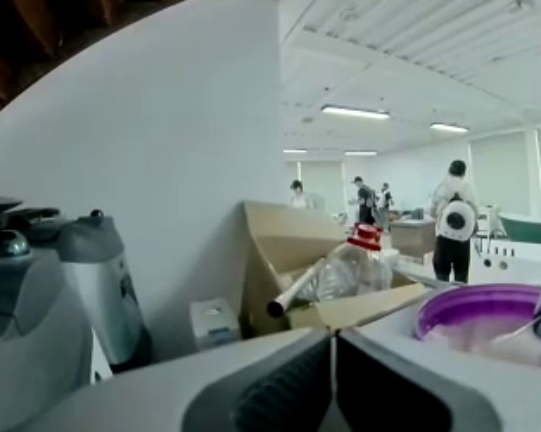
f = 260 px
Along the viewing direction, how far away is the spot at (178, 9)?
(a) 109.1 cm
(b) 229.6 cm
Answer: a
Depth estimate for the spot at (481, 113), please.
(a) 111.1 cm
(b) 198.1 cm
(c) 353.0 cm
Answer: c
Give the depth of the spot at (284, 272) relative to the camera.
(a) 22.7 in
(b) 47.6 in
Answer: b
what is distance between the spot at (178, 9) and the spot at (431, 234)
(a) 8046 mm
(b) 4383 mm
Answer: b
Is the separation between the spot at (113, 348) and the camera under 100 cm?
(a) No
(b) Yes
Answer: b
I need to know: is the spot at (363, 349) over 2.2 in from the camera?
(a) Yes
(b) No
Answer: a
